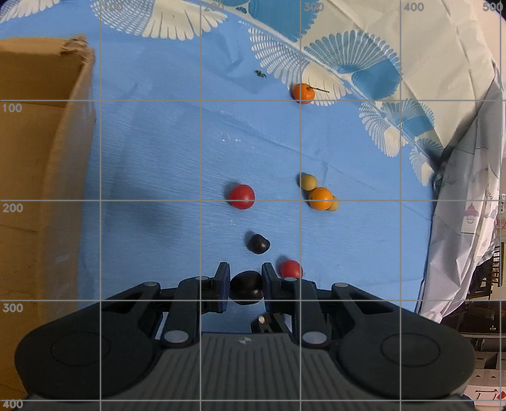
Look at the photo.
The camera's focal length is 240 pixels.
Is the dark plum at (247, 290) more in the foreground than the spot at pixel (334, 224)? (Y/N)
Y
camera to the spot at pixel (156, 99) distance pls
Approx. 255 millimeters
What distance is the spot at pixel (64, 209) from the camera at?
Approx. 137 millimeters
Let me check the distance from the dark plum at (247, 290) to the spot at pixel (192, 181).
Approx. 174 millimeters
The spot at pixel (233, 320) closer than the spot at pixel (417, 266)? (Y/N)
Y
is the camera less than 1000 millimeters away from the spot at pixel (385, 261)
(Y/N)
Y
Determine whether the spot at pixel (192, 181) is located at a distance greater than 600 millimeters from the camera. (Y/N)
N
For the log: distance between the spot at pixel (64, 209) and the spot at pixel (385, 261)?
Approx. 586 millimeters
